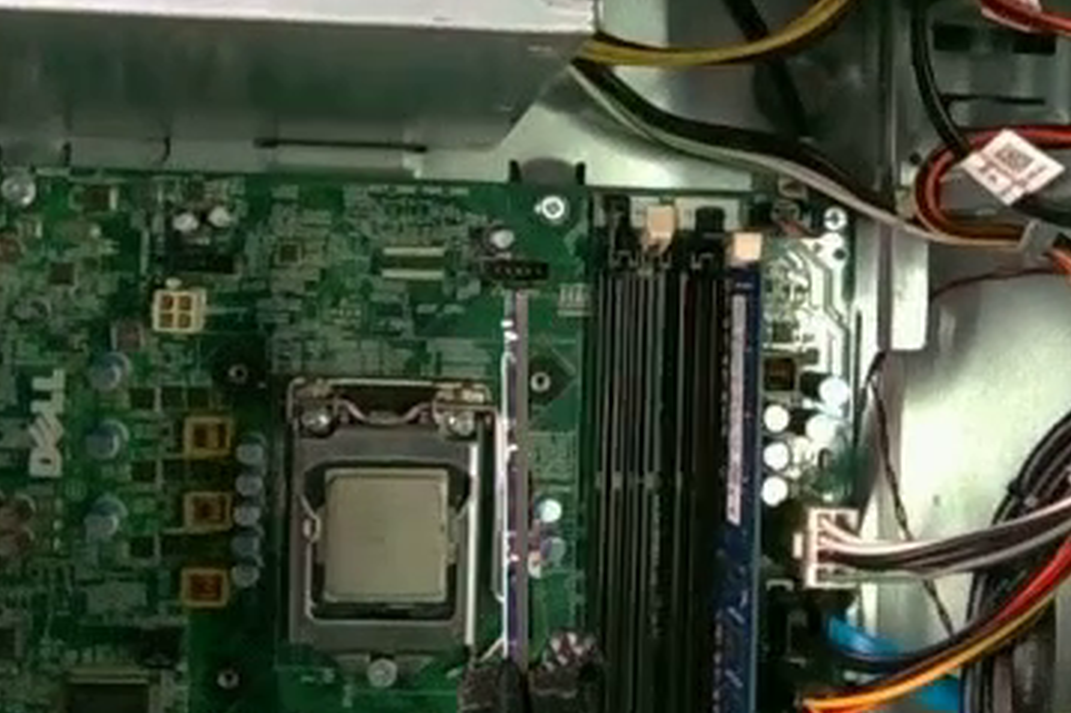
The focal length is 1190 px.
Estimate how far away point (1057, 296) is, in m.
0.320
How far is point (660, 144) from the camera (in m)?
0.309
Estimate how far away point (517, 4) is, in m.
0.156
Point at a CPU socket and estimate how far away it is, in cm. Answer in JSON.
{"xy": [386, 454], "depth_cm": 28.9}
